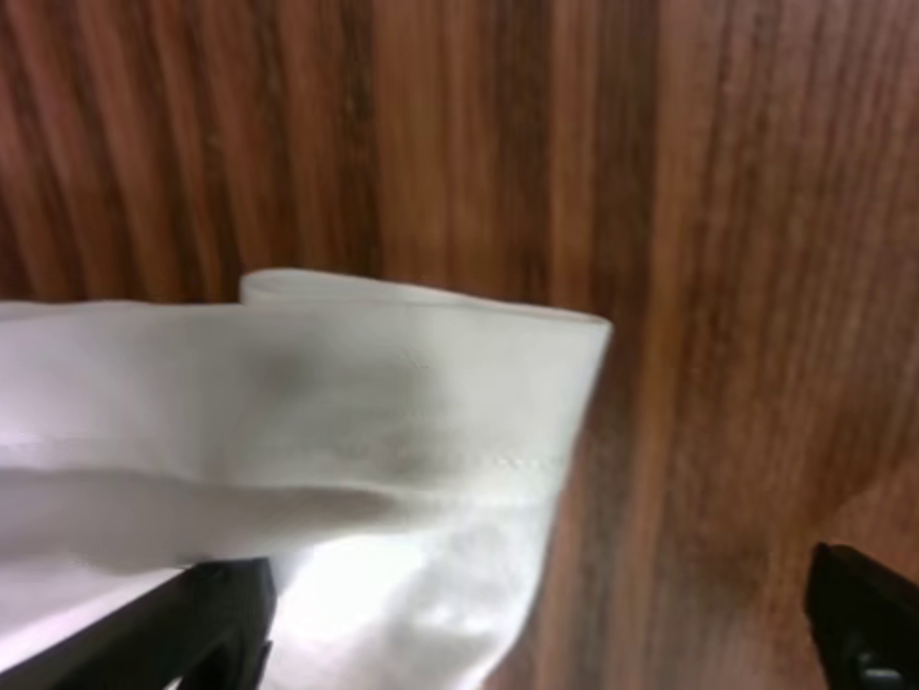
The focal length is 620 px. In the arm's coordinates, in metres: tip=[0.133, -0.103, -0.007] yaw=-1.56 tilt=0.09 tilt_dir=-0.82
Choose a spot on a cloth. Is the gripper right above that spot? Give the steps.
Cloth: pixel (326, 424)
Going straight down, the gripper lands at: (551, 565)
Gap right in the picture ≈ -0.032 m
Gap up in the picture ≈ 0.025 m
Picture right, in the arm's axes = (cos(yaw), sin(yaw)) = (cos(-1.56), sin(-1.56)) = (0.011, -1.000)
Picture up, in the arm's axes = (-sin(yaw), cos(yaw)) = (1.000, 0.011)
Move = gap right × picture right + gap up × picture up = -0.032 × (0.011, -1.000) + 0.025 × (1.000, 0.011) = (0.025, 0.032) m
New position = tip + move = (0.133, -0.103) + (0.025, 0.032) = (0.158, -0.071) m
Distance to move = √(0.025² + 0.032²) = 0.041 m
Lined up (within 0.02 m)? 0.041 ≥ 0.02, so no
